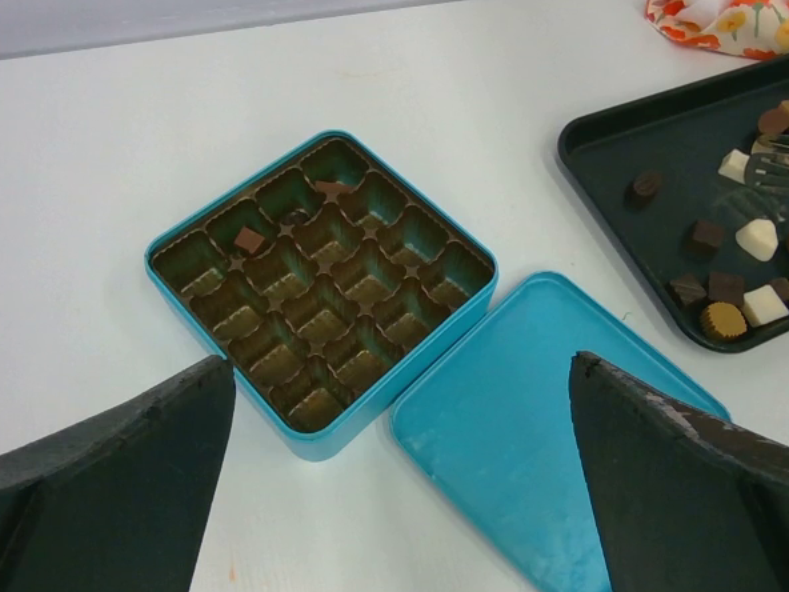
Operator: To widen the gap between the brown chocolate at [725, 284] and the small brown square at [247, 240] by moving only the small brown square at [247, 240], should it be shoved left or right in the image?
Robot: Left.
Operator: If the gripper swept sideways toward the brown chocolate at [725, 284], which of its sides, right or left, would the gripper reach last, as seen from the camera?
Robot: Right.
Operator: If someone accidentally deleted half the image and the small brown square at [247, 240] survived, which half went, right or left?
Robot: Right.
